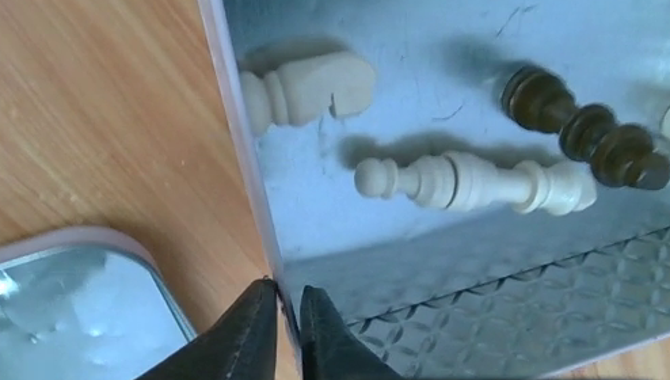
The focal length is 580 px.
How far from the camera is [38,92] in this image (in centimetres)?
14.5

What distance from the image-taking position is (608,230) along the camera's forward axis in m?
0.216

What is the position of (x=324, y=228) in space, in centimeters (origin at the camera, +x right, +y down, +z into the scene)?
(-0.3, 1.3, 18.6)

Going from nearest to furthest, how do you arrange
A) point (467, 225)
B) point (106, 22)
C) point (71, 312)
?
point (106, 22), point (71, 312), point (467, 225)

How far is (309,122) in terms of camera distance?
152 millimetres

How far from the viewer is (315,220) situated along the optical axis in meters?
0.183

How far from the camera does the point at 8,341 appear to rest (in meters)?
0.168

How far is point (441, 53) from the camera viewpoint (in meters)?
0.169

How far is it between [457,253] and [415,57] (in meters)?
0.072

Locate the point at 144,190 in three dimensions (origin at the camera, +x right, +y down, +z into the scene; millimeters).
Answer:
(-55, 0, 165)

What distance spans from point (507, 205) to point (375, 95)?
67 millimetres

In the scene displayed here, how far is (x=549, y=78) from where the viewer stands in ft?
0.576

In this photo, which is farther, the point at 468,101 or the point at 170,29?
the point at 468,101

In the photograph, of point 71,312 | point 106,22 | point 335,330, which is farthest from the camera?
point 71,312

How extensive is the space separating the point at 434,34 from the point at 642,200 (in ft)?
0.351

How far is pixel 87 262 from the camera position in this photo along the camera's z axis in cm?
15.9

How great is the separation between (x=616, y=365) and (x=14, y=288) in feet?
0.861

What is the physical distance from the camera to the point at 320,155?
174mm

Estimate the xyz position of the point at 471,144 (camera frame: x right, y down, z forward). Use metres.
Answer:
(0.043, -0.014, 0.186)

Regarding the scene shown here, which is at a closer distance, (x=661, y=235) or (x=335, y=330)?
(x=335, y=330)

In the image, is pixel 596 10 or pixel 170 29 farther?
pixel 596 10

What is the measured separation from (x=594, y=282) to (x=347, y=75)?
120 mm

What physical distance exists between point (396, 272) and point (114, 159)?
0.323 feet
